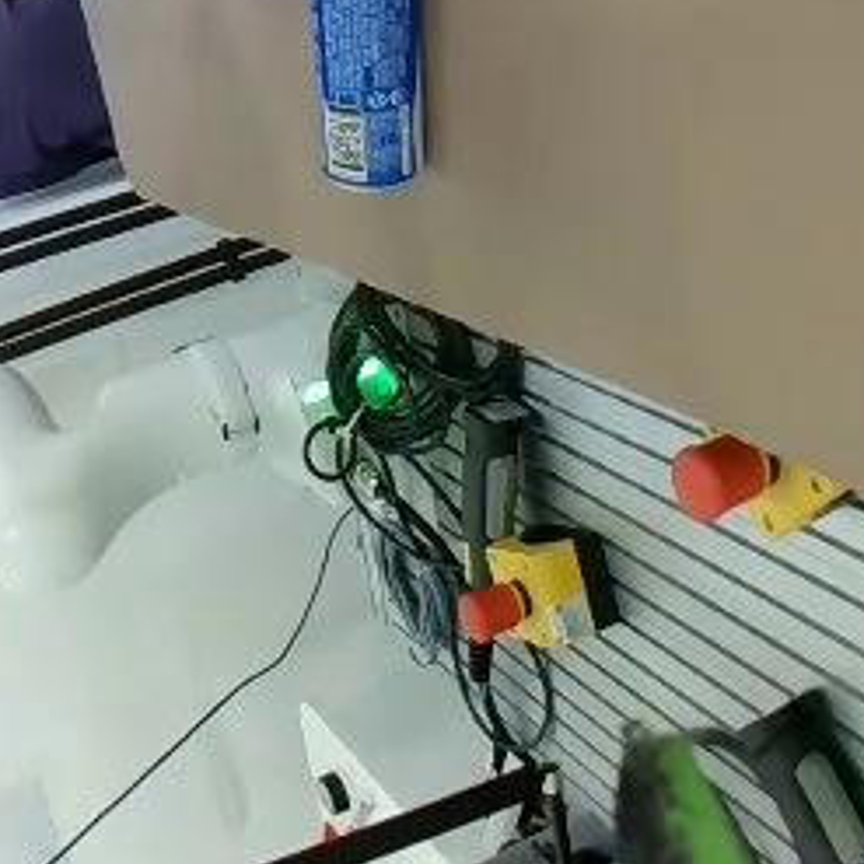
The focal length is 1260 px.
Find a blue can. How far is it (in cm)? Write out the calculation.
Position in the image: (365, 19)
Edges: (315, 52), (420, 48)
Apparent span = √((420 - 315)² + (52 - 48)²) = 105 px
True span ≈ 5.1 cm
Distance from the camera = focal length · true span / apparent span = 1260 · 5.1 / 105 = 61.2 cm
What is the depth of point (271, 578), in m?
1.904
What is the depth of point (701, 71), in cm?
42.7
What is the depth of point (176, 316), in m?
1.811
